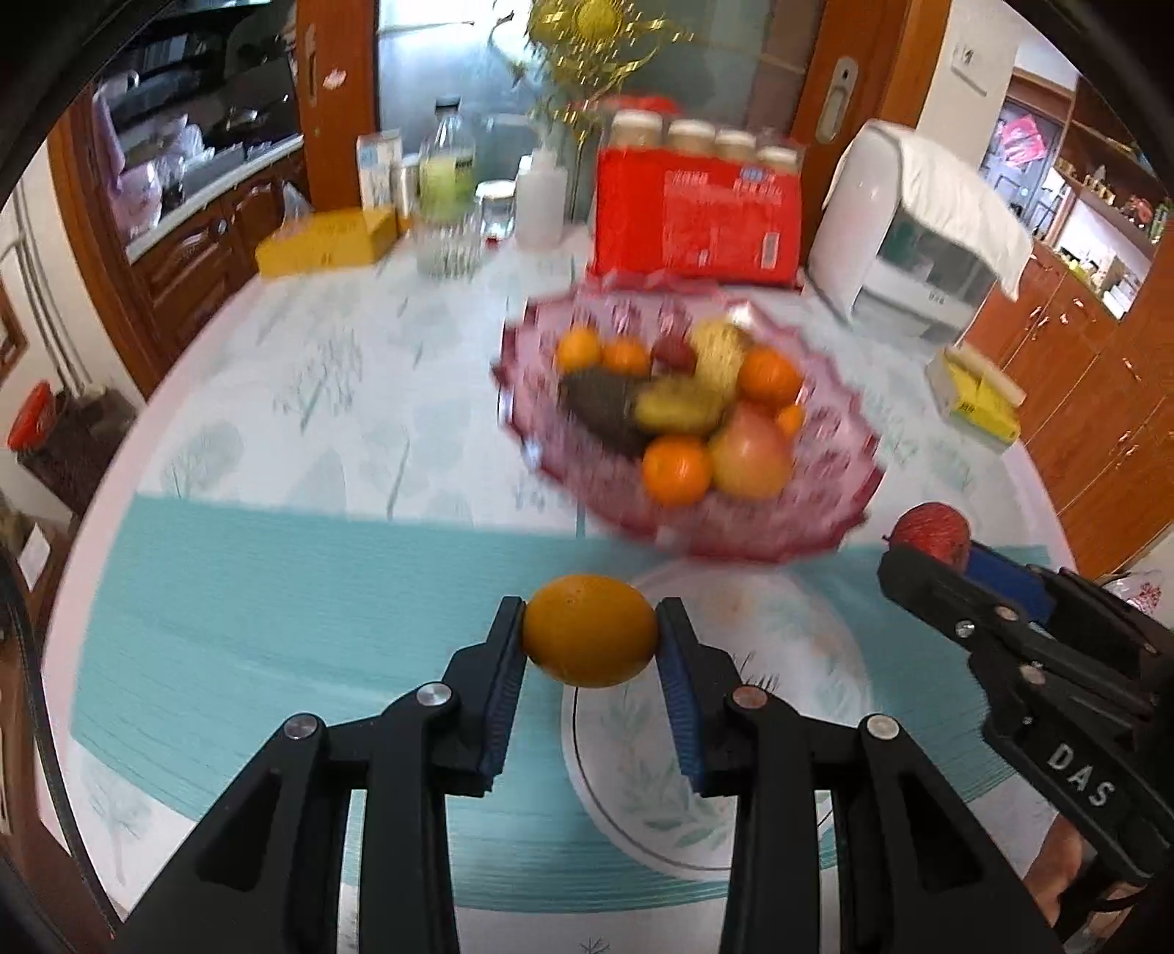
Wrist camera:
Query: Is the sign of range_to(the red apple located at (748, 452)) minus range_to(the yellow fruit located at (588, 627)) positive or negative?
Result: positive
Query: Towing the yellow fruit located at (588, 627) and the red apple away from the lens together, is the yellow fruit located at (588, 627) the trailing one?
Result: yes
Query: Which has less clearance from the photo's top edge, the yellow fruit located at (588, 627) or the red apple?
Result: the red apple
